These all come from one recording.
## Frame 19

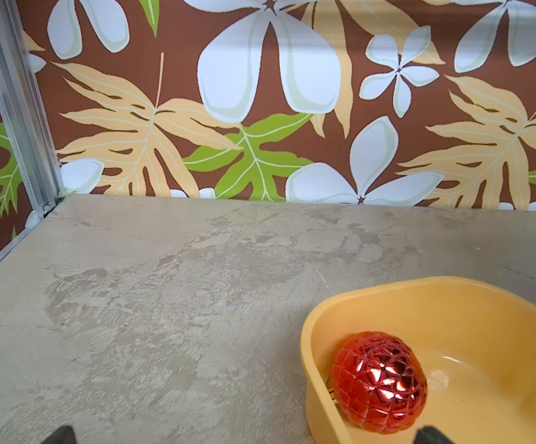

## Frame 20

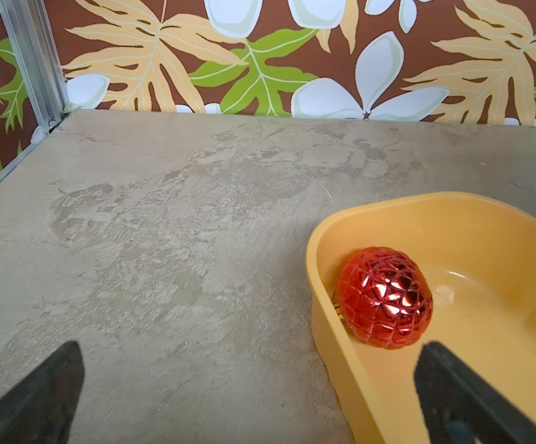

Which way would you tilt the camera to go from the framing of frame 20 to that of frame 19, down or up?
up

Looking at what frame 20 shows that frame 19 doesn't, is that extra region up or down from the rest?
down

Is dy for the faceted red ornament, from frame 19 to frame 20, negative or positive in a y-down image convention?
negative

